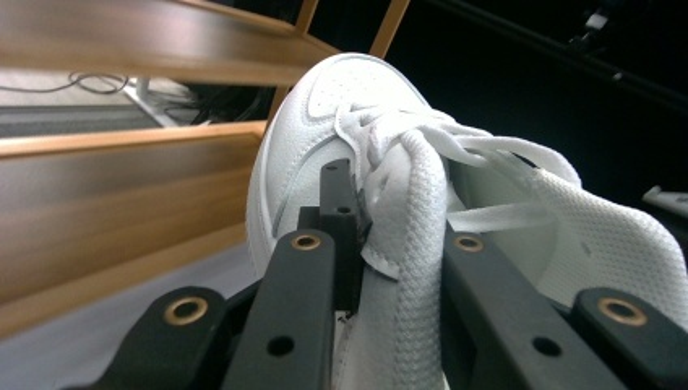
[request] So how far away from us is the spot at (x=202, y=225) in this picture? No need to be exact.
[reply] About 38 cm
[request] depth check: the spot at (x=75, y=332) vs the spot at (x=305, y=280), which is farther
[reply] The spot at (x=75, y=332)
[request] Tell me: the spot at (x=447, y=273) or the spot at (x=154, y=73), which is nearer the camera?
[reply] The spot at (x=447, y=273)
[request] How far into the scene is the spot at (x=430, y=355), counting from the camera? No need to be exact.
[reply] About 7 cm
